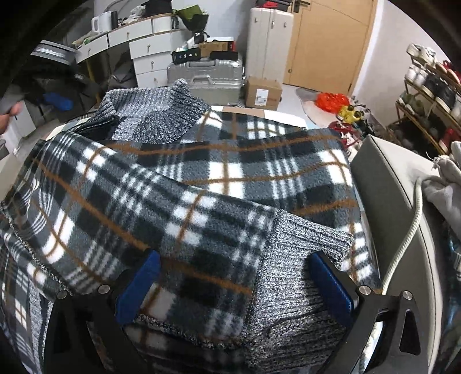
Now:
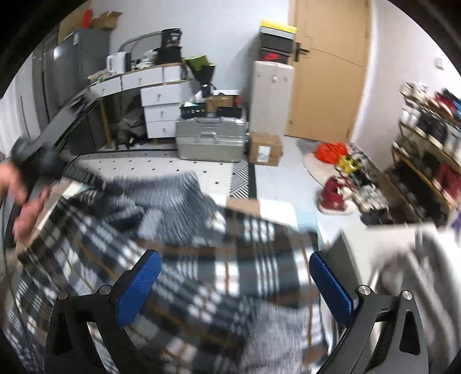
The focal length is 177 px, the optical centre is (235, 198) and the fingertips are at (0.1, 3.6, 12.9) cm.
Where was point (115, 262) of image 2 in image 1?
[73, 172]
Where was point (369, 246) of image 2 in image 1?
[403, 160]
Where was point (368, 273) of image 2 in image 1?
[409, 187]
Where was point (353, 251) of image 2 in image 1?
[388, 158]
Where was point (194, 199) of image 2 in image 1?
[182, 99]
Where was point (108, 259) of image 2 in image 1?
[66, 170]
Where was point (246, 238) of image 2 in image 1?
[250, 138]
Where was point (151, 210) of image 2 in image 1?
[131, 118]
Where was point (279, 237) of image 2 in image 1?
[294, 135]
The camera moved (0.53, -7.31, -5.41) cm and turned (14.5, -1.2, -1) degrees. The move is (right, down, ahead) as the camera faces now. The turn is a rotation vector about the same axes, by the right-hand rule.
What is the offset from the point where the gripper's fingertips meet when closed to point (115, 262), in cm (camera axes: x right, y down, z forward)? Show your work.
Same point in image 1: (73, 172)
Lens distortion: too large to triangulate
Depth by eye: about 16.1 cm
Right of the camera: about -14.0 cm
Down from the camera: about 7.4 cm
From the fingertips = (right, down, depth) - fingertips = (-14.0, 7.4, 16.1) - (0.1, 3.6, 12.9) = (-14.1, 3.8, 3.2) cm
Between the fingers? no
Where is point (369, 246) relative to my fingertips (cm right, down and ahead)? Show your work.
Same point in image 1: (403, 160)
Lens distortion: too large to triangulate
Depth by eye: about 17.9 cm
Right of the camera: about 17.8 cm
Down from the camera: about 6.4 cm
From the fingertips = (right, down, depth) - fingertips = (17.8, 6.4, 17.9) - (0.1, 3.6, 12.9) = (17.7, 2.8, 5.0) cm
Between the fingers? no
